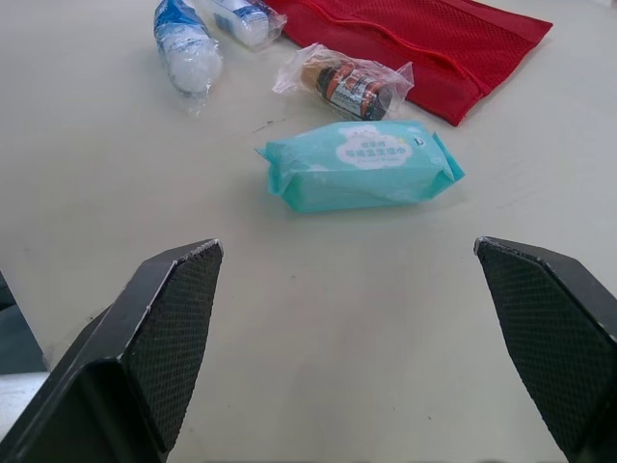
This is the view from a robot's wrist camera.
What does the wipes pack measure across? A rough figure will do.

5 centimetres

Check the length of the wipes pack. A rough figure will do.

11 centimetres

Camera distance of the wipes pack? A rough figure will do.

19 centimetres

